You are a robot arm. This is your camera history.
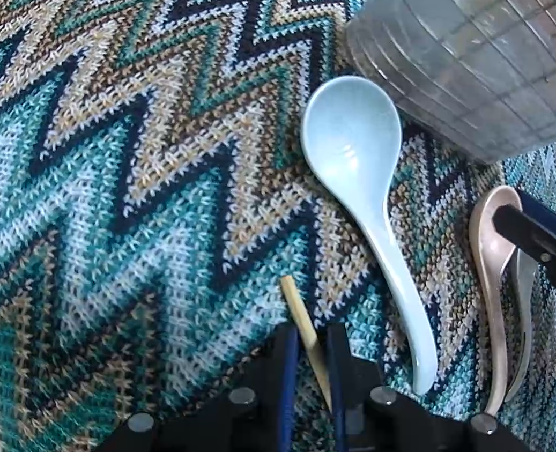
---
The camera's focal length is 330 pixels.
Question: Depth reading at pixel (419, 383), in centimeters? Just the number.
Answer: 12.9

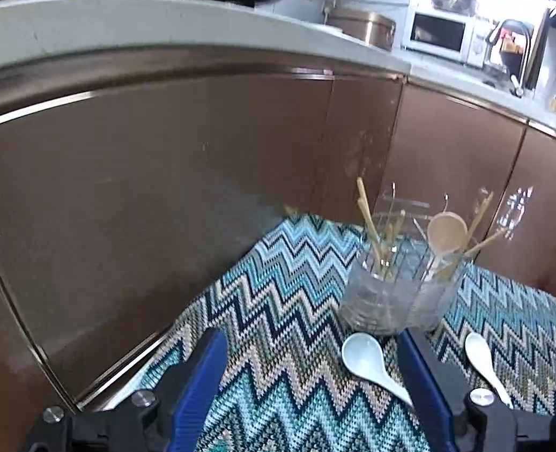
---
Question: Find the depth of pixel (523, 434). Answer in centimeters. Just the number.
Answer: 5.4

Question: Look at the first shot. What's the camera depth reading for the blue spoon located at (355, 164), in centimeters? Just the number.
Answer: 13.2

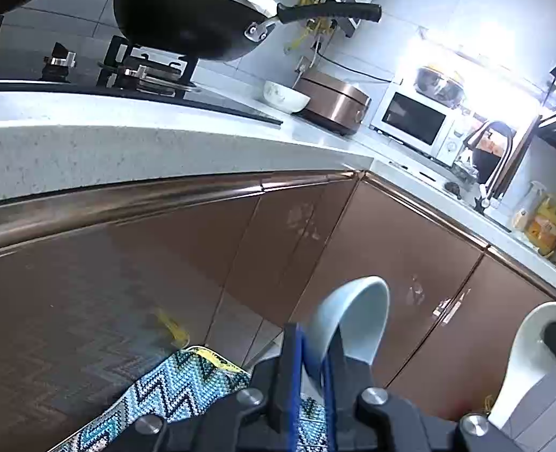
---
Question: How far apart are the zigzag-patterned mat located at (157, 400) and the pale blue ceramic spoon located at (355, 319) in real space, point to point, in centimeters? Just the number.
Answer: 35.5

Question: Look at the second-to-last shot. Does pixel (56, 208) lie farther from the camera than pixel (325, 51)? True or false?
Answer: False

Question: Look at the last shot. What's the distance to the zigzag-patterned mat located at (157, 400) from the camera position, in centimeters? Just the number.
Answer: 37.5

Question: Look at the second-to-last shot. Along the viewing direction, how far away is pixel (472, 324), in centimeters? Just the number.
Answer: 40.4

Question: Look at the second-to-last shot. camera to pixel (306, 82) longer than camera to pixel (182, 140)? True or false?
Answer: True

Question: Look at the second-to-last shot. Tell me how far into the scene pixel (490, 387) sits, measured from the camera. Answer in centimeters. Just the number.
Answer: 30.1

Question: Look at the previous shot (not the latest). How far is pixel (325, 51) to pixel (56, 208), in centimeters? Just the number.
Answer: 44.3

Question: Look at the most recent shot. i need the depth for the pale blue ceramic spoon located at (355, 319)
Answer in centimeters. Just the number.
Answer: 14.8

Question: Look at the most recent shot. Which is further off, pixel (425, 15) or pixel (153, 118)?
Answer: pixel (425, 15)

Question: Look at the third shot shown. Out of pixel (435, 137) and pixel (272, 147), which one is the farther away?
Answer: pixel (435, 137)

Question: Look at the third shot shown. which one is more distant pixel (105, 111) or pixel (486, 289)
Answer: pixel (486, 289)

